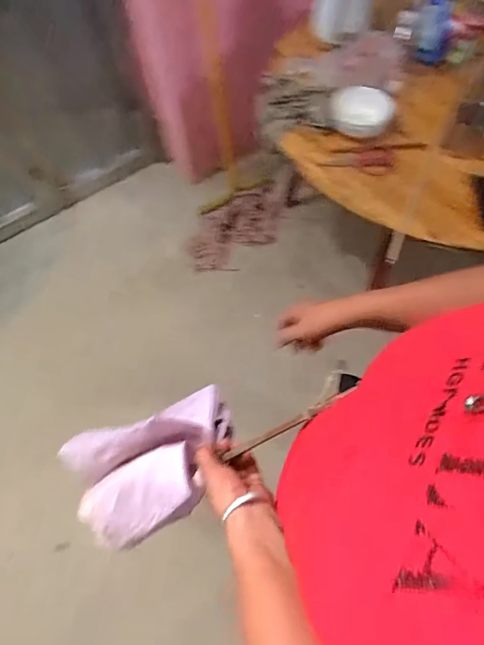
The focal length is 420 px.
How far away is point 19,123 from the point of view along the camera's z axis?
1.64 metres

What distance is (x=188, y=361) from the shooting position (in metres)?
1.51

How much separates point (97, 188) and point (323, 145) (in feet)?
4.12

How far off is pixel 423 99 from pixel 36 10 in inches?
45.78

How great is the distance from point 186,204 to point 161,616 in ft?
5.38

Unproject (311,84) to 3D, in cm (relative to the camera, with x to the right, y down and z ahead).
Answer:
(19.9, -67.9, 120.6)

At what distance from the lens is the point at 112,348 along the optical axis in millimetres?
1473

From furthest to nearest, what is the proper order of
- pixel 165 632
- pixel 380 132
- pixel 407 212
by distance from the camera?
pixel 165 632, pixel 380 132, pixel 407 212

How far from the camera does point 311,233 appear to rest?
5.982ft

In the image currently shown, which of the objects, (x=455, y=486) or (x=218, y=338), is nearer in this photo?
(x=455, y=486)

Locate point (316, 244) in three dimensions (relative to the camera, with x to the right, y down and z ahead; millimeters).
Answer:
(318, -335, 1812)

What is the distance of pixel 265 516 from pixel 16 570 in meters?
1.36

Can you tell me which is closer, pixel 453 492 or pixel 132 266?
pixel 453 492

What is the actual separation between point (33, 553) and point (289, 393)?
1015 millimetres

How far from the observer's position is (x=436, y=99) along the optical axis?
1216mm

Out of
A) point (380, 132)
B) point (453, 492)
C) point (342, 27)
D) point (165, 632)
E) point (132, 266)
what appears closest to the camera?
point (453, 492)

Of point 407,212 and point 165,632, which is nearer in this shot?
point 407,212

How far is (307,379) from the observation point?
4.987 feet

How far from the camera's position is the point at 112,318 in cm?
145.2

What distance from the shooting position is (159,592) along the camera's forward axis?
1401 millimetres

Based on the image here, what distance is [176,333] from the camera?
4.836ft

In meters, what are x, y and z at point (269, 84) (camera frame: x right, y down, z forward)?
(0.083, -0.732, 1.298)

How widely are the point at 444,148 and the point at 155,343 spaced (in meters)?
1.04
